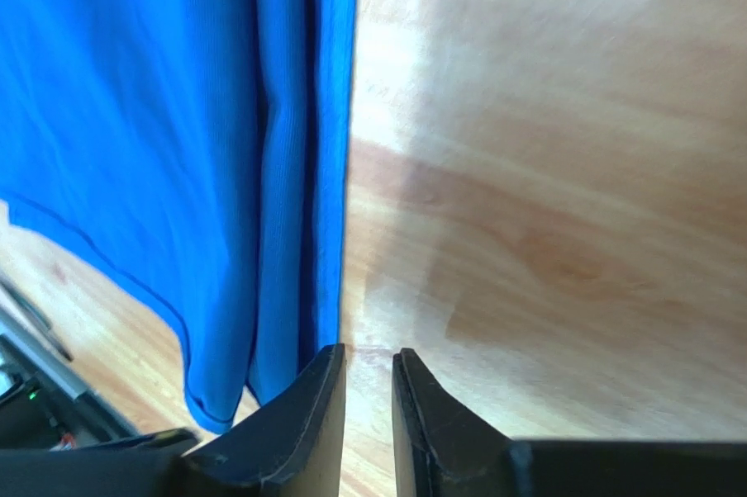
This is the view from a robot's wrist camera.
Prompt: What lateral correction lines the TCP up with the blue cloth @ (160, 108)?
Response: 7.2 centimetres to the left

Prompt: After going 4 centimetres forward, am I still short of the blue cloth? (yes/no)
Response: Yes

